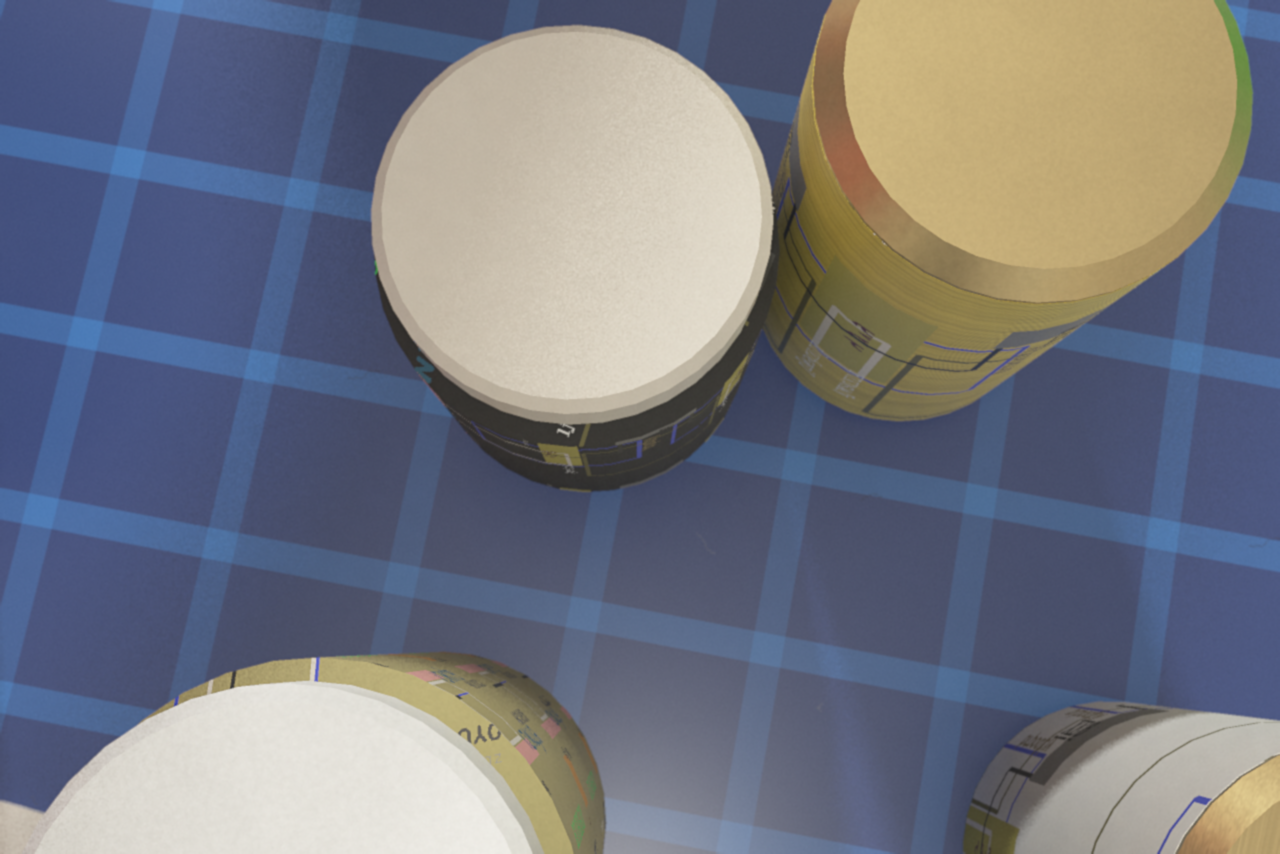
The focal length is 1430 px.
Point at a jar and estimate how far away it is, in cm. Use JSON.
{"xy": [577, 252], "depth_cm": 22.9}
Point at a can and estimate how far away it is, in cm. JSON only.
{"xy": [991, 184], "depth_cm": 20.8}
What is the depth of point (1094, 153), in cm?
20.9
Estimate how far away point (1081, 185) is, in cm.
20.8
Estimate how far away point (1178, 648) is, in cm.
31.9
